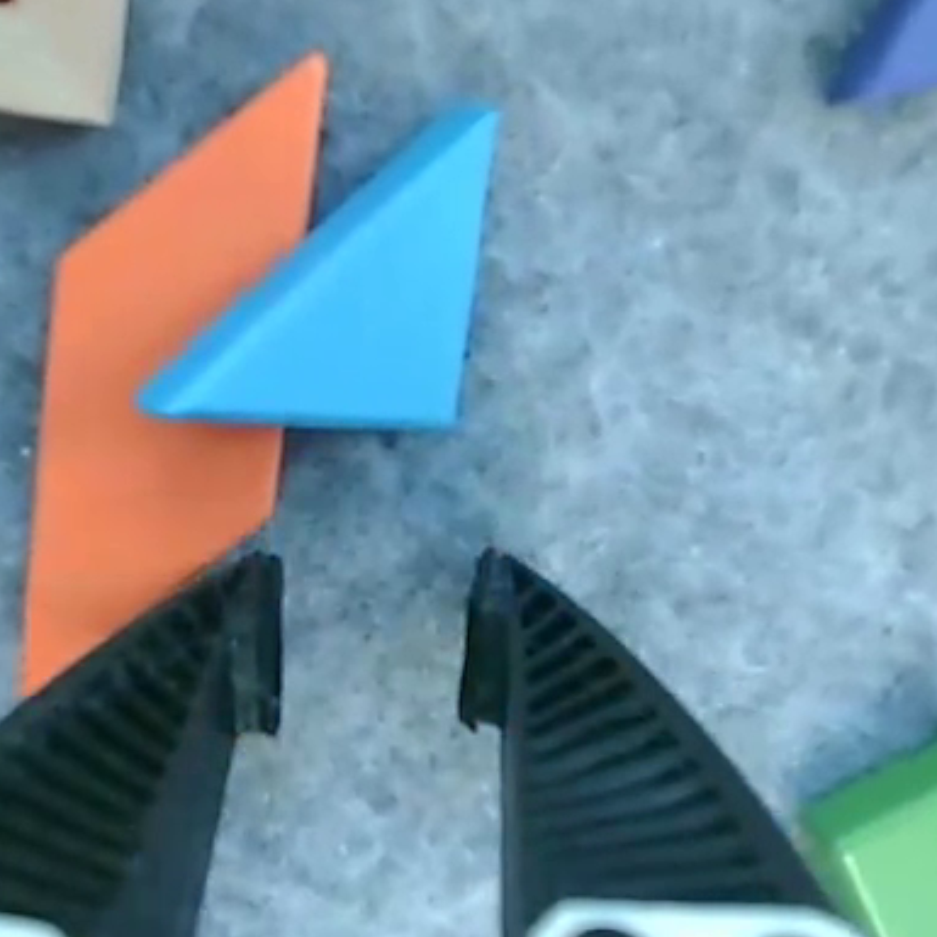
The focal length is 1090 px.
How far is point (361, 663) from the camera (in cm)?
12.7
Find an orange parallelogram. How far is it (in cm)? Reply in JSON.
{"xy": [120, 470], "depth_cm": 11.5}
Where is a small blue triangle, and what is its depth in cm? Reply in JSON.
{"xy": [354, 300], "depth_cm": 10.6}
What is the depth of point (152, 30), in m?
0.116
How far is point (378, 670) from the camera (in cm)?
12.7
